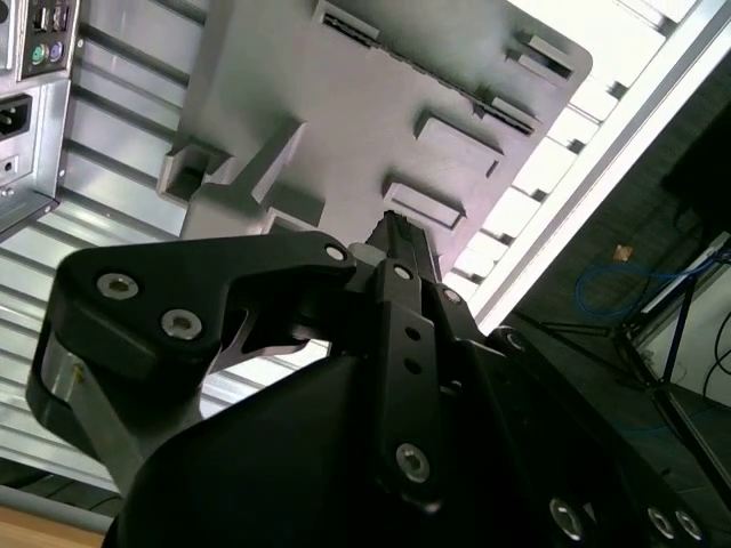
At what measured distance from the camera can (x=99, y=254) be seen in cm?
8.1

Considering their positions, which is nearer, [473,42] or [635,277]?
[473,42]

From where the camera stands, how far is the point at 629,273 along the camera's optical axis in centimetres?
127.0

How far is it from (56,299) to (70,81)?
0.923 feet

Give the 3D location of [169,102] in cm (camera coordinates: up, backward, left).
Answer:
(11.1, -29.7, 12.9)

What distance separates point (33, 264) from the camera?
37.1 cm

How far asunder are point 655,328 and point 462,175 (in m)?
1.179

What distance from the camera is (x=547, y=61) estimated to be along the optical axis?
25.4cm

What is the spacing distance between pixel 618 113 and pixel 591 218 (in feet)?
3.305

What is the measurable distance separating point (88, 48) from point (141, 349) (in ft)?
0.971

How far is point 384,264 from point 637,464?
0.073m

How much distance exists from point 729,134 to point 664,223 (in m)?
0.246

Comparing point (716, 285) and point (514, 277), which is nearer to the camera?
point (514, 277)

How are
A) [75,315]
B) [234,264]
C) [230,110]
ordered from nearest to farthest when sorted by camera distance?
[75,315], [234,264], [230,110]

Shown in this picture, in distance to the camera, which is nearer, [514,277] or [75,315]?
[75,315]

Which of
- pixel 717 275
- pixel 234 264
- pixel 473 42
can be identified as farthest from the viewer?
pixel 717 275

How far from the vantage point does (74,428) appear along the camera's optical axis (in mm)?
84

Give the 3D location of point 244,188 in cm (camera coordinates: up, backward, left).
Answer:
(3.5, -19.3, 5.1)

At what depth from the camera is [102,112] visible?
30.2 centimetres

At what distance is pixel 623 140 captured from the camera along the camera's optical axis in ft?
0.971

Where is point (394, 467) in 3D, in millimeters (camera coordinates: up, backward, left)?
(-28, -64, -4)

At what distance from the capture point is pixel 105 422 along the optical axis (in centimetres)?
7.2

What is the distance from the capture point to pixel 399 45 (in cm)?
26.6
